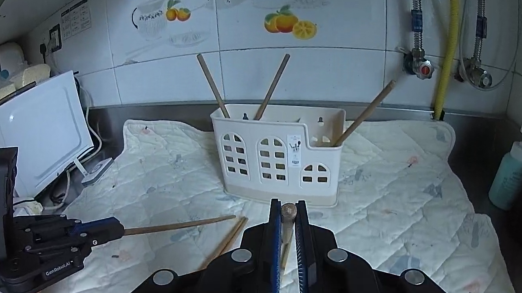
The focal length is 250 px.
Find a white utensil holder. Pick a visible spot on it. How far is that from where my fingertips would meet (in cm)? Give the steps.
Where the fingertips would meet: at (286, 213), depth: about 12.9 cm
White utensil holder: at (281, 156), depth: about 35.7 cm
Forward = object depth - fingertip depth = 35.7 - 12.9 = 22.8 cm
Right of the fingertips: about -0.5 cm
Down from the fingertips: about -1.9 cm
Straight-line distance = sqrt(forward^2 + right^2 + down^2) = sqrt(22.8^2 + (-0.5)^2 + (-1.9)^2) = 22.9 cm
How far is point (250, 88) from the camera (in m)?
0.514
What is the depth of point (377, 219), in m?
0.349
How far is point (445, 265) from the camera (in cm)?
25.1
